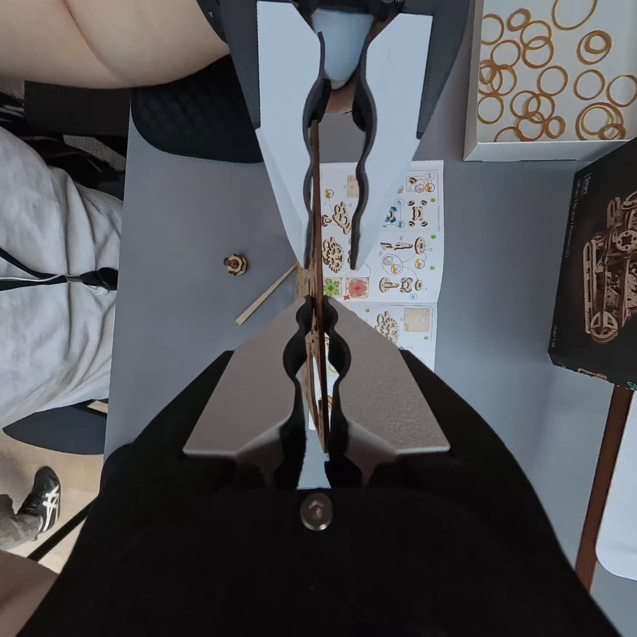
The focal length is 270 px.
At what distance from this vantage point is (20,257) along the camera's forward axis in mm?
276

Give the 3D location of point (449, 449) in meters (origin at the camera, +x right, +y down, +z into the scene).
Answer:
(0.031, 0.031, 0.064)

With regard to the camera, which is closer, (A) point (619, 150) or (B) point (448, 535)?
(B) point (448, 535)

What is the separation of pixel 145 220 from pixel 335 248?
235 millimetres

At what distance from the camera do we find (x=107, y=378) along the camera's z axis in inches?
16.56

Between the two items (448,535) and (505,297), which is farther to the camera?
(505,297)

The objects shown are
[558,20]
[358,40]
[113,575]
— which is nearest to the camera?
[113,575]

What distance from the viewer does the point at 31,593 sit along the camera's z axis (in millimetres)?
173

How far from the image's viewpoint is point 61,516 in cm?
124.6

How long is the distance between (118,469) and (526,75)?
1.433 ft

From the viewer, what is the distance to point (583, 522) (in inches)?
11.69

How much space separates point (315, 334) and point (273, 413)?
73 millimetres

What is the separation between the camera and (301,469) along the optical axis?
1.079 feet

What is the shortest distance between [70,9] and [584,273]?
0.51 meters

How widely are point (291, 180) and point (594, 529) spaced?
465mm

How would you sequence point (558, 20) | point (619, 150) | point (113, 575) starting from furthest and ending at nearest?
point (558, 20)
point (619, 150)
point (113, 575)

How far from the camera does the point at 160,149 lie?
32.2 centimetres

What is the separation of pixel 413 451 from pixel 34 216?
404 millimetres

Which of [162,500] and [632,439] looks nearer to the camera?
[162,500]

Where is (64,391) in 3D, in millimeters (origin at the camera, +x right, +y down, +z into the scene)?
(-319, 91, 346)

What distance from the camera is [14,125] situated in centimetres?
50.1

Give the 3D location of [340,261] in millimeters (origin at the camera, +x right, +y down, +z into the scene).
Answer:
(24, -62, 296)

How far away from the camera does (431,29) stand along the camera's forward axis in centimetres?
10.7
